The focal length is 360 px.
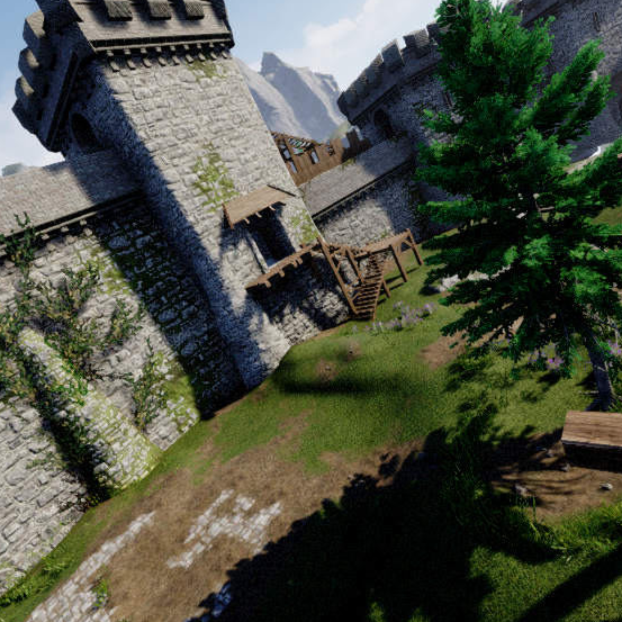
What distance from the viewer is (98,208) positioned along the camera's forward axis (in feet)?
63.9

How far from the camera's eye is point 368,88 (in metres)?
36.7

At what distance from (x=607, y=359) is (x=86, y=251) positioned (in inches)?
868

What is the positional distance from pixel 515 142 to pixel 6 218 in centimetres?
2063

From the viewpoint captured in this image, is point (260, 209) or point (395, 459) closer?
point (395, 459)

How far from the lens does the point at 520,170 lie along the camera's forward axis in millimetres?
7500

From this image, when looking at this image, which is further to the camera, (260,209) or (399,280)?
(399,280)

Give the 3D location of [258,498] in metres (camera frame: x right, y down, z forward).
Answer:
(-2.10, 7.43, 13.95)

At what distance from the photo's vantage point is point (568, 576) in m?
6.88

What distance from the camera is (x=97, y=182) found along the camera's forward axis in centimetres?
1953

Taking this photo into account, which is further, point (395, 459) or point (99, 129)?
point (99, 129)

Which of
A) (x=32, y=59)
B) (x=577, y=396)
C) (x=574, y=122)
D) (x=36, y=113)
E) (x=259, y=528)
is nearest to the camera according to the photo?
(x=574, y=122)

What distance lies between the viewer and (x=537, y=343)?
27.3 ft

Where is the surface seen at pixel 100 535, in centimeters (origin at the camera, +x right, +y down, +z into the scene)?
(-927, 993, 1519)

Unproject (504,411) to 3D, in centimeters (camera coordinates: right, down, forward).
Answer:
(619, 324, 1182)

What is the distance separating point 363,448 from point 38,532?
51.7 ft

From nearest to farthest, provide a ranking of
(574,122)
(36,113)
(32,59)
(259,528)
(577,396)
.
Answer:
(574,122)
(577,396)
(259,528)
(32,59)
(36,113)

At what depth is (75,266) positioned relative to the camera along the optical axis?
735 inches

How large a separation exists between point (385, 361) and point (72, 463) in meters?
16.4

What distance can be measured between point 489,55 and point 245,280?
56.6ft

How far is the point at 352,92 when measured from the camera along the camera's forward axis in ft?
127

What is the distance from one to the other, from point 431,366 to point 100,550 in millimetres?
15836

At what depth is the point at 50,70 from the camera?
62.9ft
